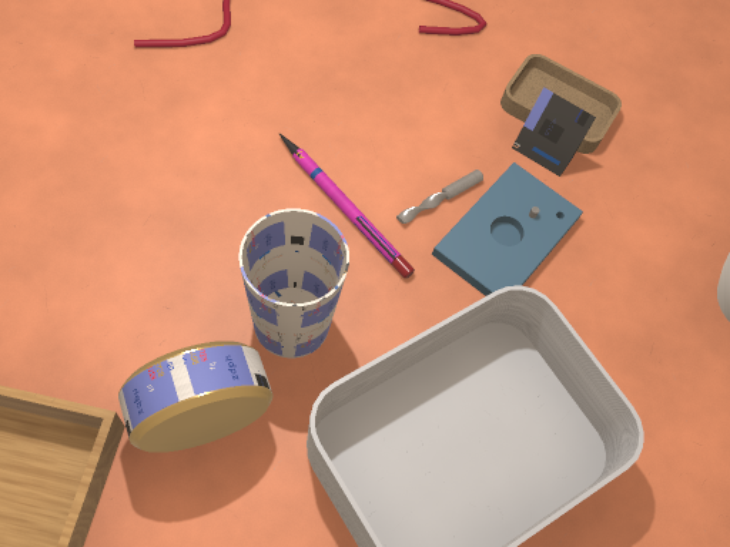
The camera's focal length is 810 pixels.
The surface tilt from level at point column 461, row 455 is 0 degrees.
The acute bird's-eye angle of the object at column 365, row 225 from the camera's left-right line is 50 degrees.
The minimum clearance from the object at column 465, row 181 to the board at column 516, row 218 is 9 mm.
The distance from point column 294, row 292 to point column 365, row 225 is 72 mm.
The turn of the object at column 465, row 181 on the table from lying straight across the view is 35 degrees.
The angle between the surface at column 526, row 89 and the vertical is 90 degrees.
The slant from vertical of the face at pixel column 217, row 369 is 70 degrees.
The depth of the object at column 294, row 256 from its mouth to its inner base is 94 mm.
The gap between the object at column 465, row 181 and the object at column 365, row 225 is 18 mm.
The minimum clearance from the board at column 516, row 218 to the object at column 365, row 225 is 20 mm.
